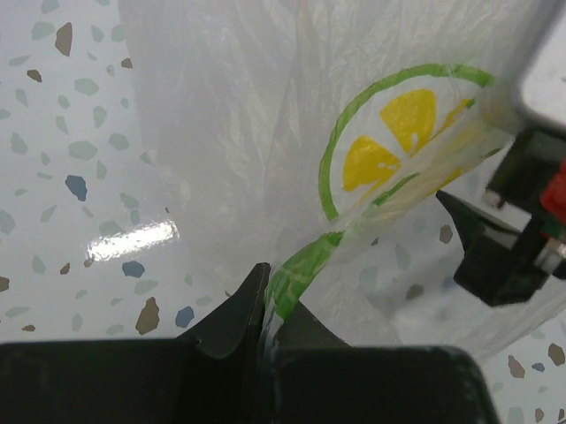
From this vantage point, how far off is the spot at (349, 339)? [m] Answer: The estimated depth of the spot at (349, 339) from the camera is 0.267 m.
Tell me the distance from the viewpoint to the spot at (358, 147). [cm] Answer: The z-distance from the camera to the spot at (358, 147) is 28.5 cm.
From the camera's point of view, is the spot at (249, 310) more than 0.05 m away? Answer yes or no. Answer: yes
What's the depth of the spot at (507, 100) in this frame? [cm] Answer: The spot at (507, 100) has a depth from the camera of 7.3 cm.
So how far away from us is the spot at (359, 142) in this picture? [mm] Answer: The distance between the lens and the spot at (359, 142) is 286 mm.
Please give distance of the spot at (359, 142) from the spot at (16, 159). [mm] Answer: Measured point to point, the spot at (359, 142) and the spot at (16, 159) are 260 mm apart.
